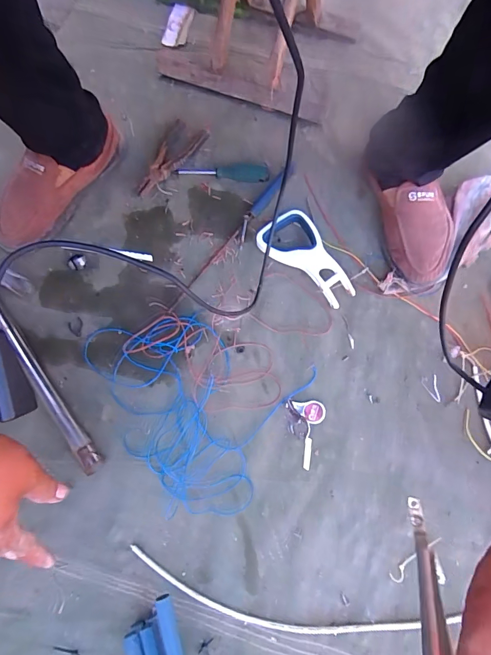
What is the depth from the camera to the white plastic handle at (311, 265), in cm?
55.5
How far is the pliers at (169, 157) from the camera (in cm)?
61.0
